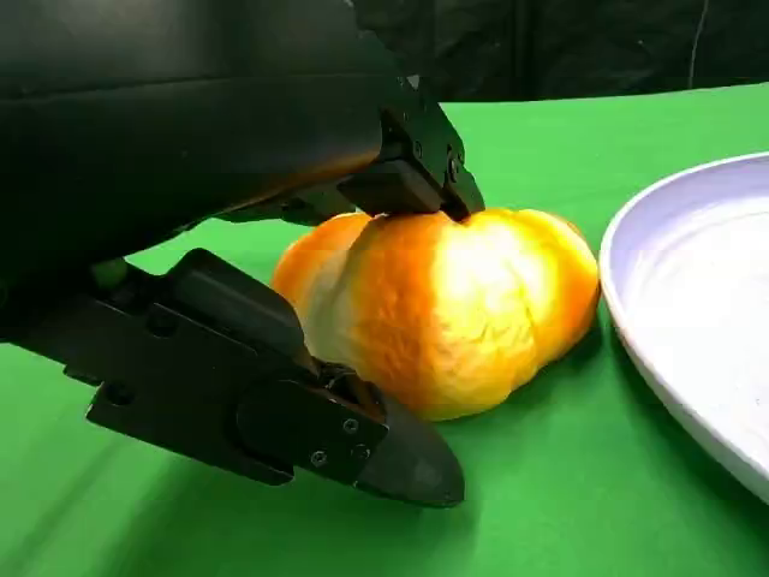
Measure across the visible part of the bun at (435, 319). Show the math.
True size ≈ 5.2 cm
Opposite edges: (433, 214), (438, 420)
Apparent size = √((438 − 433)² + (420 − 214)²) = 206 px
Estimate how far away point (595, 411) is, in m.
0.128
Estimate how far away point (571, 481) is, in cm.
11.2
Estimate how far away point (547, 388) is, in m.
0.137
